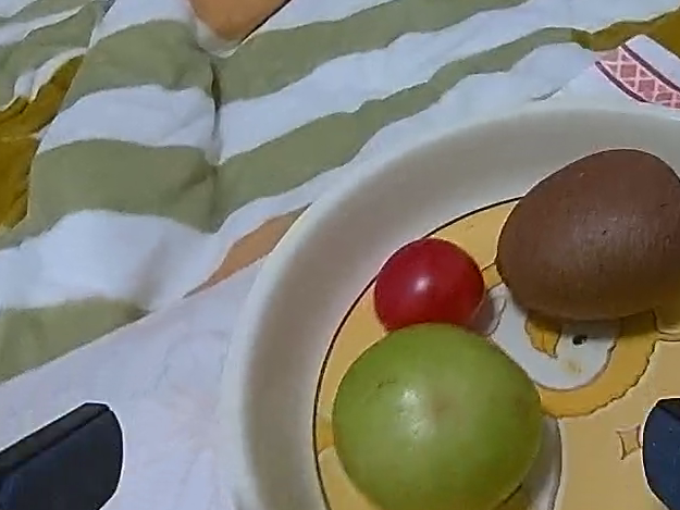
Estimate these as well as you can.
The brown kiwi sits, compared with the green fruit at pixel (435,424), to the right in the photo.
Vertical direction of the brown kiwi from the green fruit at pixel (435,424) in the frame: up
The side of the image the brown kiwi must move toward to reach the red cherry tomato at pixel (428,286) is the left.
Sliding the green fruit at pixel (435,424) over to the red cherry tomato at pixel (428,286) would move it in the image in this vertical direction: up.
